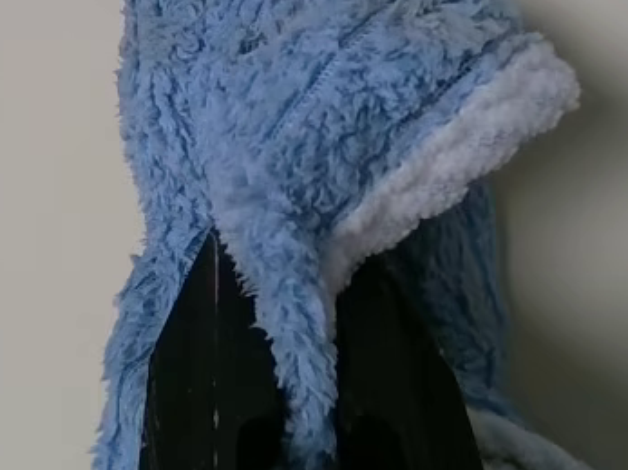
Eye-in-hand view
**What depth would a depth sensor at the camera report for the surface at column 382, row 234?**
It's about 0.10 m away.

**Depth reading at the surface at column 364, row 409?**
I'd say 0.08 m.

**What is the depth value of the rag at column 297, row 167?**
0.10 m, roughly.

**Compute the depth of the surface at column 212, row 80 in camera coordinates.**
It's about 0.11 m away.

